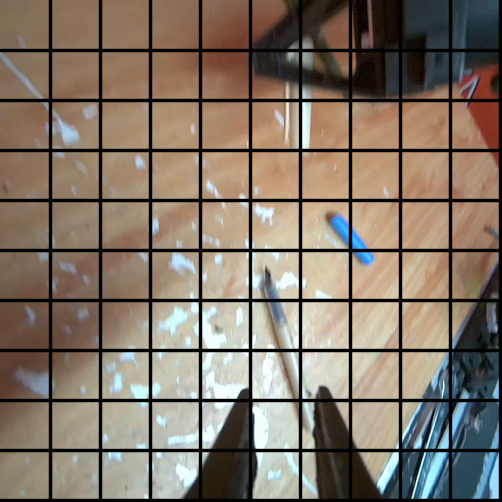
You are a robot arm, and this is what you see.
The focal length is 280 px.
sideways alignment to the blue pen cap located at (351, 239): Right 71 mm
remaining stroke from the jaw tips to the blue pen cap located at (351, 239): 183 mm
